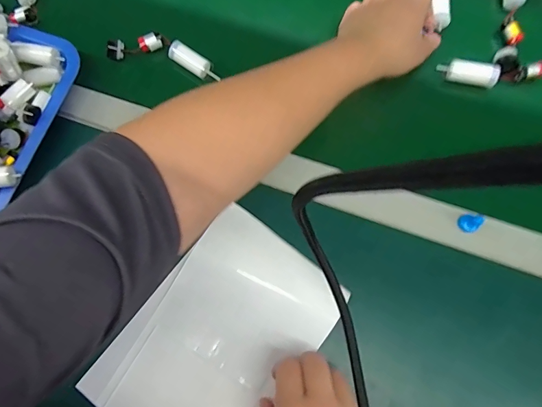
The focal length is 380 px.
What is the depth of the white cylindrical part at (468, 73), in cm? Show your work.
Endpoints: (436, 68), (499, 78)
Real size ≈ 7.0 cm
Size in the image = √((499 - 436)² + (78 - 68)²) = 64 px
Distance = focal length × real size / size in the image = 380 × 7.0 / 64 = 41.6 cm
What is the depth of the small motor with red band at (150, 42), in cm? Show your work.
Endpoints: (137, 42), (163, 42)
Real size ≈ 3.0 cm
Size in the image = 163 - 137 = 26 px
Distance = focal length × real size / size in the image = 380 × 3.0 / 26 = 43.8 cm
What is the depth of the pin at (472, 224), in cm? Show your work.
Endpoints: (456, 221), (485, 221)
Real size ≈ 2.8 cm
Size in the image = 485 - 456 = 29 px
Distance = focal length × real size / size in the image = 380 × 2.8 / 29 = 36.7 cm
